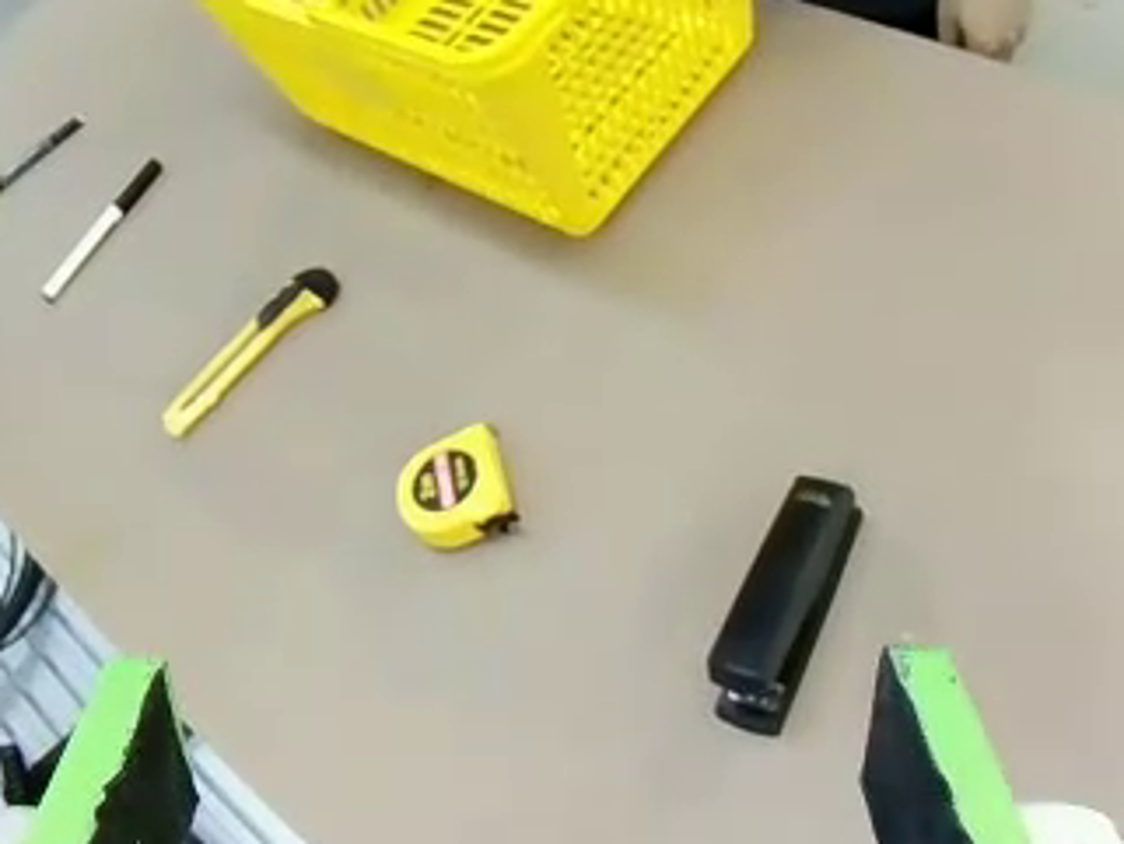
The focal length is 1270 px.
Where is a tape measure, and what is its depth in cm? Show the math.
Pixel: (456, 499)
Endpoints: (401, 514), (505, 472)
Size in the image = sqrt((505 - 401)**2 + (514 - 472)**2) = 112 px
Physical size ~ 6.0 cm
Distance from the camera = focal length * physical size / size in the image = 1270 * 6.0 / 112 = 68.0 cm
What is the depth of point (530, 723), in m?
0.59
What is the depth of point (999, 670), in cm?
52.9
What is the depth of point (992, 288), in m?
0.65
